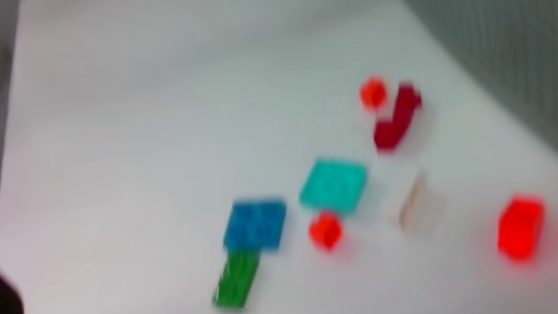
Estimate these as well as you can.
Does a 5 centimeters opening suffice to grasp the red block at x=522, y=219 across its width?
yes
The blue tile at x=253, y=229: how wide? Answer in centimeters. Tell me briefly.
The blue tile at x=253, y=229 is roughly 3.4 centimeters across.
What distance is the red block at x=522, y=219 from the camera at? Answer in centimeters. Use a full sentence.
The red block at x=522, y=219 is at a depth of 31.1 centimeters.
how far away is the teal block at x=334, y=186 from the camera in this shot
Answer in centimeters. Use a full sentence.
The estimated depth of the teal block at x=334, y=186 from the camera is 36.6 centimeters.
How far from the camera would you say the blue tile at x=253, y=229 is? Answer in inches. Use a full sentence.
Relative to the camera, the blue tile at x=253, y=229 sits at a depth of 14.2 inches.
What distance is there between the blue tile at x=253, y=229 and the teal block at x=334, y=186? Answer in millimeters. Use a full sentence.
In the real scene, the blue tile at x=253, y=229 and the teal block at x=334, y=186 are separated by 52 millimeters, point to point.
